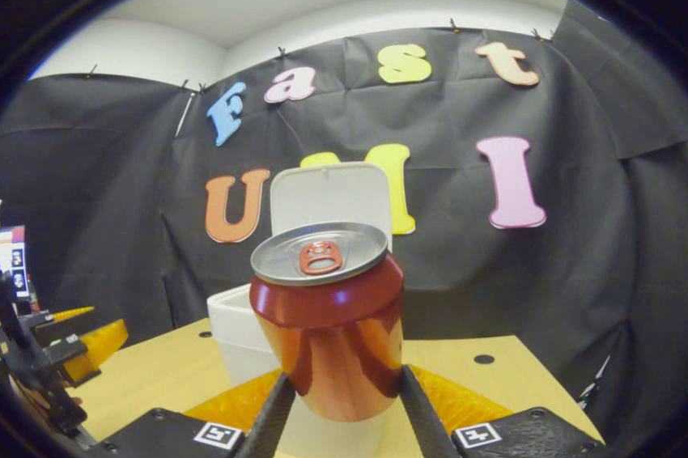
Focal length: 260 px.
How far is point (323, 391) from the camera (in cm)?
10.1
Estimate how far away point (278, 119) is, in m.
0.825
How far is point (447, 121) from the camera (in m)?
0.638
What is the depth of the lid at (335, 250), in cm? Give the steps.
Actual size ≈ 5.0 cm
Edges: (252, 265), (387, 242)
Size in the image = √((387 − 252)² + (265 − 242)²) = 137 px
Depth = focal length × actual size / size in the image = 260 × 5.0 / 137 = 9.5 cm
